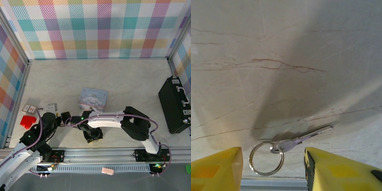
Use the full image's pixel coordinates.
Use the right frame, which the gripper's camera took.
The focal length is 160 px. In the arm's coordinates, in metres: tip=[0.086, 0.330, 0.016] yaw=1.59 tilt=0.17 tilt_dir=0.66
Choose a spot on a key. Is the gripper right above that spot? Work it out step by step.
Key: pixel (300, 139)
Going straight down, the gripper lands at: (272, 149)
Gap right in the image ~ 0.017 m
Gap up in the image ~ 0.005 m
Image right, in the arm's axes = (cos(yaw), sin(yaw)) = (cos(1.59), sin(1.59)) = (-0.019, 1.000)
Image up, in the arm's axes = (-sin(yaw), cos(yaw)) = (-1.000, -0.019)
Move = gap right * image right + gap up * image up = 0.017 * (-0.019, 1.000) + 0.005 * (-1.000, -0.019) = (-0.005, 0.017) m
Goal = tip + move = (0.086, 0.330) + (-0.005, 0.017) = (0.081, 0.347) m
Distance to move = sqrt((-0.005)**2 + 0.017**2) = 0.018 m
Lined up (within 0.02 m)? 0.018 < 0.02, so yes
